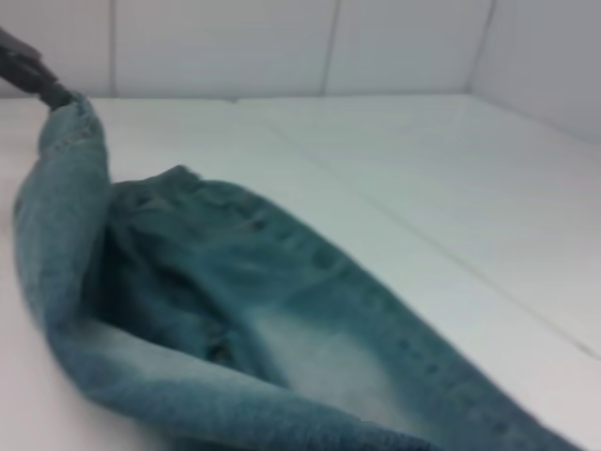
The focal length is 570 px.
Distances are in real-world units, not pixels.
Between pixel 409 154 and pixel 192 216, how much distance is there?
45.9cm

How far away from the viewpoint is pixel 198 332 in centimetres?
39.0

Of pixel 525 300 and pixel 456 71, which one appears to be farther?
pixel 456 71

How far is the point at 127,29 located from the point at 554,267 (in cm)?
68.4

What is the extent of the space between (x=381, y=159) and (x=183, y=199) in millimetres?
381

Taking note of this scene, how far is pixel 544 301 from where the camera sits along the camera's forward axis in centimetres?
55.2

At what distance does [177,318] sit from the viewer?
40.0cm

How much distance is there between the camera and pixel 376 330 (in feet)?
1.468

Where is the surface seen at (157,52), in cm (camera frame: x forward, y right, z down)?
(90.6, -23.6, -27.6)

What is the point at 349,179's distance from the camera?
0.759m

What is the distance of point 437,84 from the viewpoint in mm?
1238

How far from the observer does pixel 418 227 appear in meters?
0.658

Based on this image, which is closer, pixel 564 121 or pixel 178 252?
pixel 178 252

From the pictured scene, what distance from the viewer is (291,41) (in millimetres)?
1012

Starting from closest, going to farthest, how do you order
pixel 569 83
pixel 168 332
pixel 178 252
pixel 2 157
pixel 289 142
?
1. pixel 168 332
2. pixel 178 252
3. pixel 2 157
4. pixel 289 142
5. pixel 569 83

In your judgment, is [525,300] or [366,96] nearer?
[525,300]

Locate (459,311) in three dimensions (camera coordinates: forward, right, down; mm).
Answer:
(511, 137, 76)

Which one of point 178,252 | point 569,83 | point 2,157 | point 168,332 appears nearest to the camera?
point 168,332

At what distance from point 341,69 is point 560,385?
2.601ft

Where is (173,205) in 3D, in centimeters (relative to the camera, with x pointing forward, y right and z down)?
(55.2, -12.9, -2.1)

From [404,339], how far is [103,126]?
54.8 centimetres

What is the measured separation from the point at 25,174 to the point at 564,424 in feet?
1.847

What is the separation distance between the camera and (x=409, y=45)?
45.14 inches
